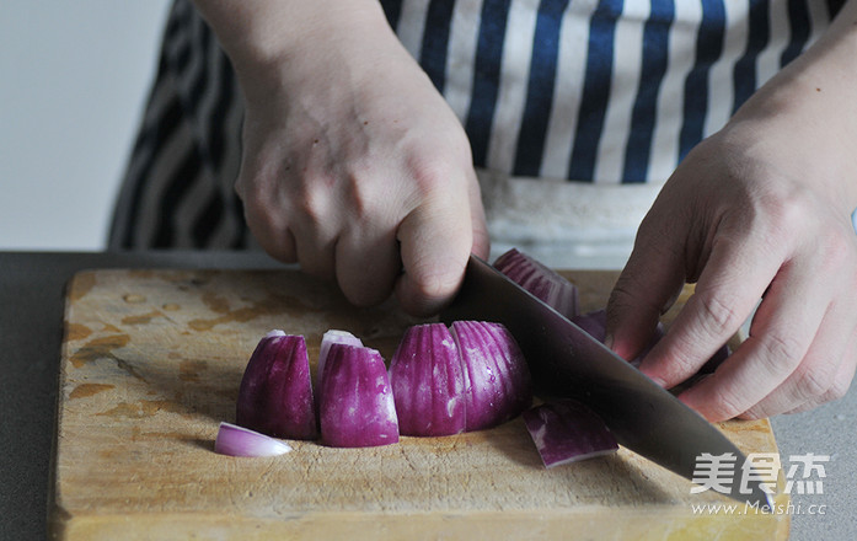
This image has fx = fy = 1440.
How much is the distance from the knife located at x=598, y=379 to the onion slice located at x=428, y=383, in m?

0.080 m

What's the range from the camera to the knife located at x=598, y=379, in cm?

67.8 cm

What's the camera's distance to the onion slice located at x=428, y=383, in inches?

26.5 in

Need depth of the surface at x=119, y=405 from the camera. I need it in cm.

69.0 cm

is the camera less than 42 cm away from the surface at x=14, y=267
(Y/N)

N

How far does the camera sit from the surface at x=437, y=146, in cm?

74.7 cm

